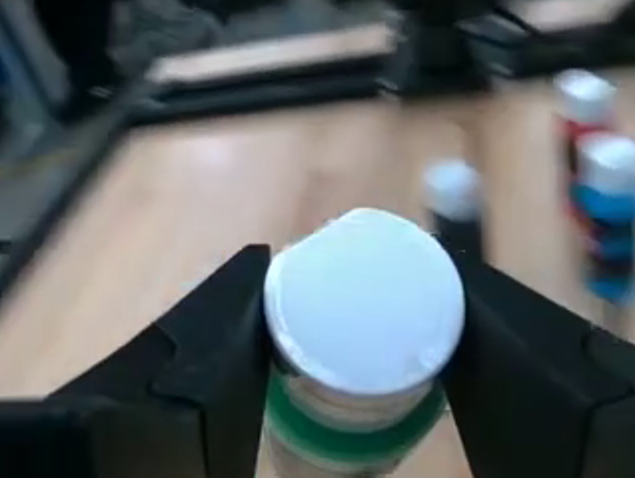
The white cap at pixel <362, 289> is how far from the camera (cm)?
8.6 cm
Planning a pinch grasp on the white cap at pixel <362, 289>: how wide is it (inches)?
1.0 in
